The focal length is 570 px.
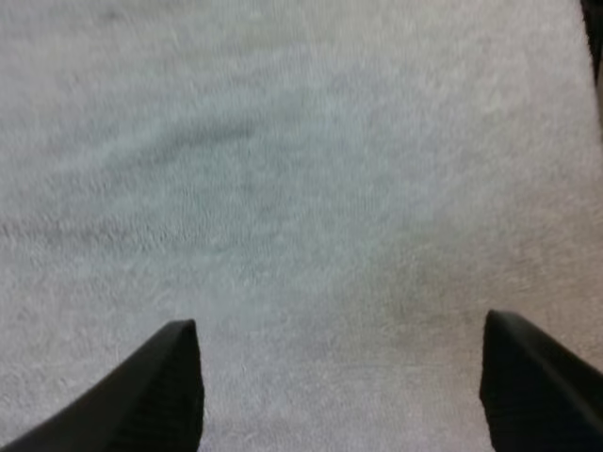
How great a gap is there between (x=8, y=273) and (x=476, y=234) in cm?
27.8

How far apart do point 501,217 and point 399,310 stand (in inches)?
3.13

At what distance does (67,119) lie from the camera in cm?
36.7

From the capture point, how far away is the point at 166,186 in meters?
0.35

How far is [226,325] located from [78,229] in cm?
10.9

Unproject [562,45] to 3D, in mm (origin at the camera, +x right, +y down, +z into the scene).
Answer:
(154, -115, 350)

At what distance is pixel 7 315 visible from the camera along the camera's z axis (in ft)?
1.12

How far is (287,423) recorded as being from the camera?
314 mm

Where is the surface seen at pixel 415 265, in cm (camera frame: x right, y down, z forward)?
(6.2, 1.7, 32.8)

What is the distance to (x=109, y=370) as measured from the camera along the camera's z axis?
0.33 m

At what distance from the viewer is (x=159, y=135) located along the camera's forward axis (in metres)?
0.36

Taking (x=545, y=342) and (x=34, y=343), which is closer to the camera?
(x=545, y=342)

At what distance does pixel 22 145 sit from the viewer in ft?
1.20

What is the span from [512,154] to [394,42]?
3.96 inches

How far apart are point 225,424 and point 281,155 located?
159 mm

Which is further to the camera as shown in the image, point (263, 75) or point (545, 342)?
point (263, 75)

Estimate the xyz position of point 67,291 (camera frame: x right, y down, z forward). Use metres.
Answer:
(-0.143, 0.034, 0.342)

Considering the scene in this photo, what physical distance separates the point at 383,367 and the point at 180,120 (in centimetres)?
19.4

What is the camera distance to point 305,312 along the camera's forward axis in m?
0.33

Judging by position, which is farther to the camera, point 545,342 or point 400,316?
point 400,316

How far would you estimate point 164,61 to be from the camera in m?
0.37
